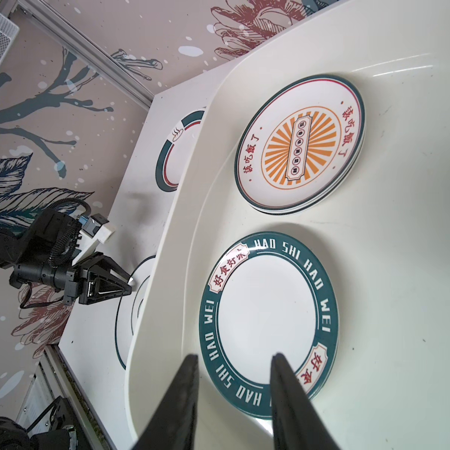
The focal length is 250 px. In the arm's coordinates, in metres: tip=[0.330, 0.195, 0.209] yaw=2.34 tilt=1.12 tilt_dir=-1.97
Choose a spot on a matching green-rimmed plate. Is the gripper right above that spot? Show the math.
Matching green-rimmed plate: at (269, 305)
Going straight down, the gripper lands at: (366, 366)
Error right in the picture ≈ -0.089 m
Error up in the picture ≈ 0.060 m
Picture right, in the arm's axes = (cos(yaw), sin(yaw)) = (cos(2.34), sin(2.34)) = (-0.696, 0.718)
Picture up, in the arm's axes = (-sin(yaw), cos(yaw)) = (-0.718, -0.696)
Move = error right × picture right + error up × picture up = -0.089 × (-0.696, 0.718) + 0.060 × (-0.718, -0.696) = (0.019, -0.106) m
New position = tip + move = (0.330, 0.195) + (0.019, -0.106) = (0.349, 0.089) m
Distance to move = √(0.019² + (-0.106)²) = 0.108 m
Lined up (within 0.02 m)? 0.108 ≥ 0.02, so no
